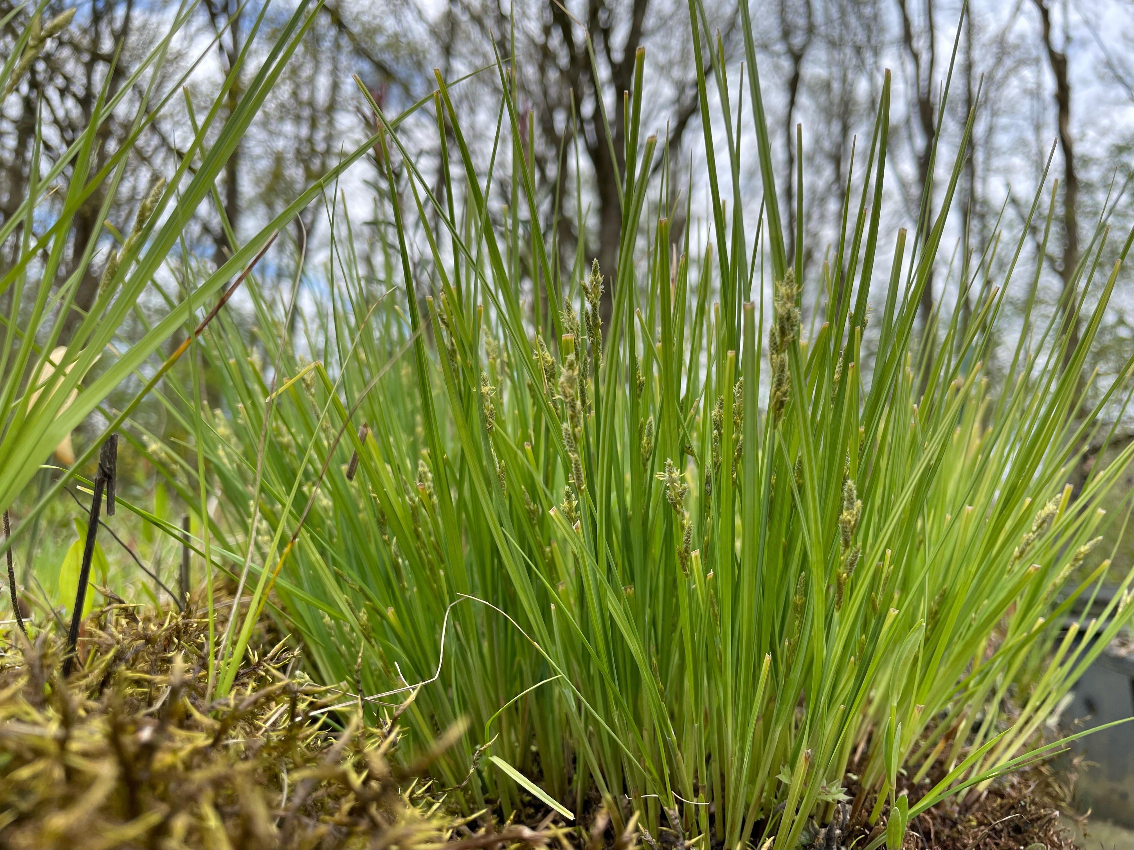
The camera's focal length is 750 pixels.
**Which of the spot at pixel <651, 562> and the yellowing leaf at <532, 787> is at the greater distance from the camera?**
The spot at pixel <651, 562>

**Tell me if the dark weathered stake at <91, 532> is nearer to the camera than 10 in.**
Yep

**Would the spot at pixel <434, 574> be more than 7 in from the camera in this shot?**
Yep

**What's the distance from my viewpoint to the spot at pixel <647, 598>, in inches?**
Around 8.2 in

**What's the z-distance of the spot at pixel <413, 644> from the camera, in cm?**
Around 22.6 cm

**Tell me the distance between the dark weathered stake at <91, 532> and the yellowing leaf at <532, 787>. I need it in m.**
Around 0.119 m

